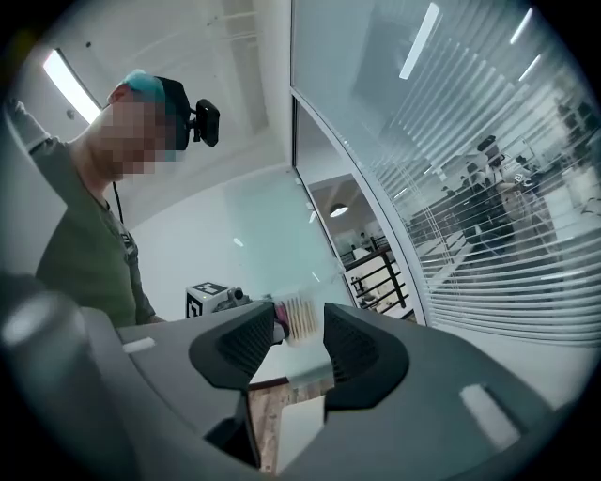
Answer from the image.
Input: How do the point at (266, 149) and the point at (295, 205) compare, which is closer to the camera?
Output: The point at (295, 205)
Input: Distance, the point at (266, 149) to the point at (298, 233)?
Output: 1.33 metres
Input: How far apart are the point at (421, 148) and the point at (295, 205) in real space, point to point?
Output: 1.33 metres
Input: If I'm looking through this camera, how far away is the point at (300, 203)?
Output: 1.56 metres
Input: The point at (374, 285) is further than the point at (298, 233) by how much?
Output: 0.23 metres
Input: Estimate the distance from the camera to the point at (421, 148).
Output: 0.29 metres
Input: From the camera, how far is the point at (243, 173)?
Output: 1.66 metres
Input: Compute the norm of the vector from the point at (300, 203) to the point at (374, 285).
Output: 1.42 metres
